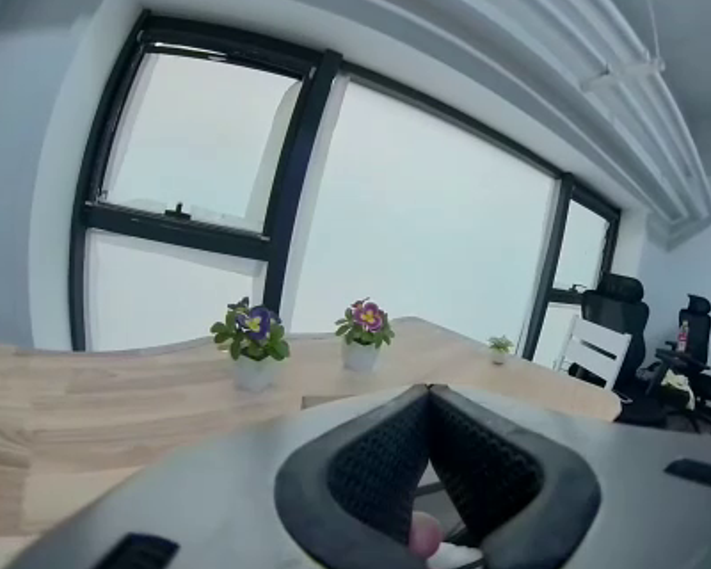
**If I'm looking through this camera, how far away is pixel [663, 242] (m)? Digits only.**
1.591

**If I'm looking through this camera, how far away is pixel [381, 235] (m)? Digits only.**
1.304

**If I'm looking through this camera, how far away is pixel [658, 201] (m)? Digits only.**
1.383

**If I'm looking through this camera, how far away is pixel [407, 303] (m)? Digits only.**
1.424

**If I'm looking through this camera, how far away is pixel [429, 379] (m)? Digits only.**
0.587

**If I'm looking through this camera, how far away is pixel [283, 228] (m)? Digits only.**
1.110

